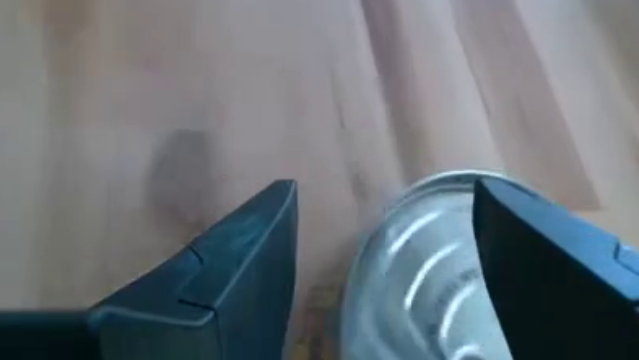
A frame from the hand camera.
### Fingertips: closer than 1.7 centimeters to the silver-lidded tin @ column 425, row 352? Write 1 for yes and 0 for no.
0

